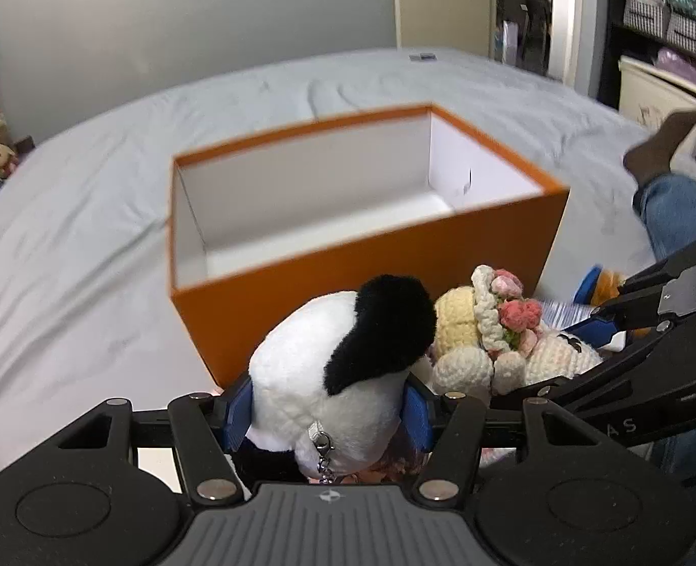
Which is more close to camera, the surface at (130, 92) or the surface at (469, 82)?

surface at (469, 82)

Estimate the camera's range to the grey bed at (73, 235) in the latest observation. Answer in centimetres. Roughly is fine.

45

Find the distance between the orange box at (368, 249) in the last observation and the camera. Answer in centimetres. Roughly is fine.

22

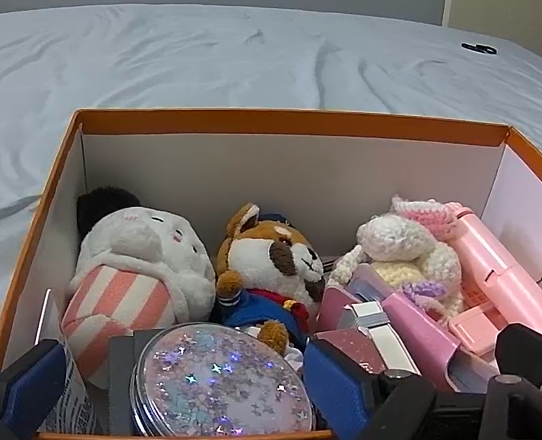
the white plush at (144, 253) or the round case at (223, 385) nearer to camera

round case

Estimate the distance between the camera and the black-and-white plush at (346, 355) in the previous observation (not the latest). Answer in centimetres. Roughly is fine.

12

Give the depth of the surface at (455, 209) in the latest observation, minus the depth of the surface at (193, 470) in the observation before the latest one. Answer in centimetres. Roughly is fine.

25

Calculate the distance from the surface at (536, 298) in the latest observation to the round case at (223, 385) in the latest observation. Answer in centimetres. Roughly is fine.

19

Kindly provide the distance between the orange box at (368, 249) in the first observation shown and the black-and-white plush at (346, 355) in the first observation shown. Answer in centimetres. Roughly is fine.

11

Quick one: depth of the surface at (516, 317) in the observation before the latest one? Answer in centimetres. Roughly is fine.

20

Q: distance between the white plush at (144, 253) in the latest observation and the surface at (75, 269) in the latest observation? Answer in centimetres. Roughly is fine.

4

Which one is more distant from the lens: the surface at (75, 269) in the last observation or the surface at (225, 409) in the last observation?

surface at (75, 269) in the last observation

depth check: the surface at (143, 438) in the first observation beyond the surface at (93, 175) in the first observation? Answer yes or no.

no

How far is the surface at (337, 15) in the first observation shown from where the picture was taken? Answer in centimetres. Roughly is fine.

176

